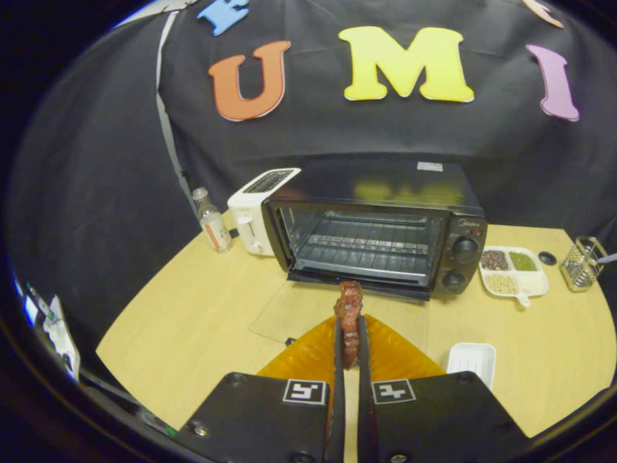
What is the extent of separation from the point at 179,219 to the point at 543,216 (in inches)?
58.51

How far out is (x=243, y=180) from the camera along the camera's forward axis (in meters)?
0.796

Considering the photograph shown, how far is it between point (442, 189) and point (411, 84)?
0.401 metres

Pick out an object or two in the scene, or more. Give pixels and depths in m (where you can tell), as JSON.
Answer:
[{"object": "light wooden desk", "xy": [188, 324], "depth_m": 0.397}, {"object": "black cloth wall", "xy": [101, 202]}]

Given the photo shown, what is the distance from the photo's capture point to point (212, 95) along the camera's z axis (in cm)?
63.0

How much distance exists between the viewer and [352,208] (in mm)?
307

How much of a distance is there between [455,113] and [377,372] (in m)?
0.655

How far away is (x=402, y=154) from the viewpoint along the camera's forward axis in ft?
1.840

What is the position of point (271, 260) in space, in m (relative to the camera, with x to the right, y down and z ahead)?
(-0.087, 0.078, 0.536)

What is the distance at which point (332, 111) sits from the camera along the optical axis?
56.3cm

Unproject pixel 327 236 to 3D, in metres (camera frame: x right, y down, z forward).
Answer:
(0.039, 0.013, 0.493)

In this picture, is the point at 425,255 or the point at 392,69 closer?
the point at 425,255

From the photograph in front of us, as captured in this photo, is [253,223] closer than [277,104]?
Yes

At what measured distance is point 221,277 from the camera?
0.514 metres

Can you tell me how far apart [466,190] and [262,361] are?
0.449m

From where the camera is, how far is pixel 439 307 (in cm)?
32.9

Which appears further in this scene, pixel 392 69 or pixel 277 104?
pixel 277 104

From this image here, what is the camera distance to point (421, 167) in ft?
1.300
